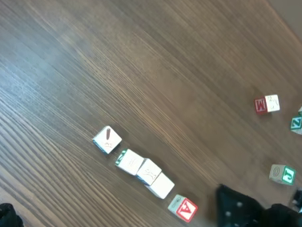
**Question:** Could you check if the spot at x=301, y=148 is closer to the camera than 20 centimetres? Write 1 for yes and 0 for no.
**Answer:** 0

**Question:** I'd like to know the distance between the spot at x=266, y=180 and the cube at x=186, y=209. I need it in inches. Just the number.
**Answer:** 8

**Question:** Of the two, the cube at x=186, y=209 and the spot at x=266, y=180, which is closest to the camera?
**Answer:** cube at x=186, y=209

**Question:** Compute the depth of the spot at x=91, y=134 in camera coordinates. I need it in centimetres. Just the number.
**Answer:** 40

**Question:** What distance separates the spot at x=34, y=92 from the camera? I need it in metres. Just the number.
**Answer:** 0.38

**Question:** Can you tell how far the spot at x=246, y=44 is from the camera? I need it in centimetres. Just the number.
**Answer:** 53

